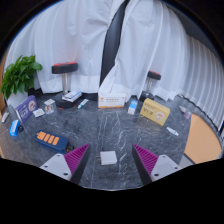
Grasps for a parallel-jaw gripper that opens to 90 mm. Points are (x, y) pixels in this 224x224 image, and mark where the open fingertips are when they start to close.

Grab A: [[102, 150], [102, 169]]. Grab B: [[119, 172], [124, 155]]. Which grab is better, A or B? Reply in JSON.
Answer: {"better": "A", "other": "misses"}

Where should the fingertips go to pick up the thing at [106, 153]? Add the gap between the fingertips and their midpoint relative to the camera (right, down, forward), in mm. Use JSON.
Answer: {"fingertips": [[105, 151], [111, 167]], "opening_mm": 70, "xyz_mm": [-14, 167, 274]}

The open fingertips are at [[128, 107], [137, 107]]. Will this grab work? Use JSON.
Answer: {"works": true}

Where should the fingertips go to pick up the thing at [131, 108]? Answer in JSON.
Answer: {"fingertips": [[127, 107], [136, 108]]}

